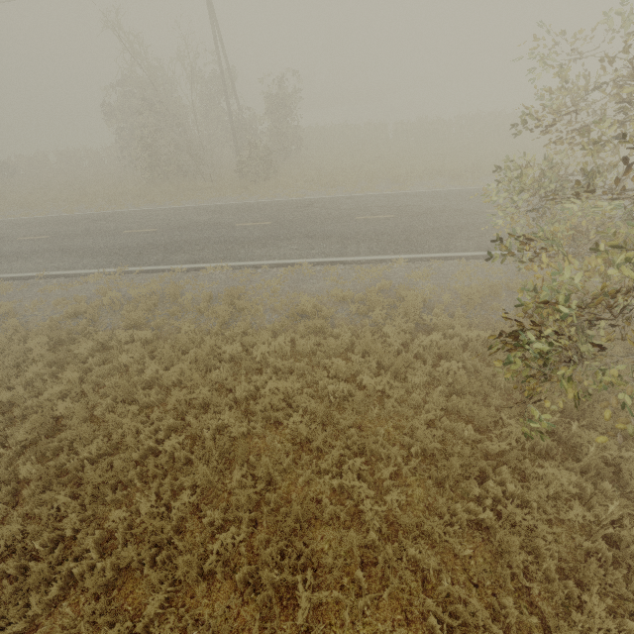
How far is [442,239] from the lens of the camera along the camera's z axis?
503 inches

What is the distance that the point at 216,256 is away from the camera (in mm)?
13320

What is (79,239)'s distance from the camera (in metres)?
15.8

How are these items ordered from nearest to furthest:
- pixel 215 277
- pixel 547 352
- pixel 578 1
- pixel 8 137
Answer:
1. pixel 547 352
2. pixel 215 277
3. pixel 8 137
4. pixel 578 1

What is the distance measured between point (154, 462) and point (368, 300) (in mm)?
6727

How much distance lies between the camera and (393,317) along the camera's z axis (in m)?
9.41

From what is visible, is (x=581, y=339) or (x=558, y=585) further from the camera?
(x=581, y=339)

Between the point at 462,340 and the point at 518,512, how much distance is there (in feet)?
14.7

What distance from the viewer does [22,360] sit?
957 centimetres

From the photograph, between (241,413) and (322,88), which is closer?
(241,413)

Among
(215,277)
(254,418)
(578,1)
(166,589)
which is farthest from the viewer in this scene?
(578,1)

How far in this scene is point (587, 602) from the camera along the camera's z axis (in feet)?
13.9

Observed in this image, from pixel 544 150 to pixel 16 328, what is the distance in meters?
29.7

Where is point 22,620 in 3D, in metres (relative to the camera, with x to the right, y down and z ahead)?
(-4.54, 4.68, 4.89)

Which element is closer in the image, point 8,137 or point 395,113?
point 395,113

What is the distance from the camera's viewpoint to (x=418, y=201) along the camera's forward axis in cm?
1602

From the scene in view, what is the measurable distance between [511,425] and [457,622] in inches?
146

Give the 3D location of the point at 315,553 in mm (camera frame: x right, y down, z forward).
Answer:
(-25, 3997, 5363)

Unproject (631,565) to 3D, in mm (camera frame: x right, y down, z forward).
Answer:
(4562, 3599, 4598)

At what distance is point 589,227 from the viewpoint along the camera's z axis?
5.30 metres

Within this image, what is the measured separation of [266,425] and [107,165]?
32.8 meters

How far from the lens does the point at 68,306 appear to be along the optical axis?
11.0 meters
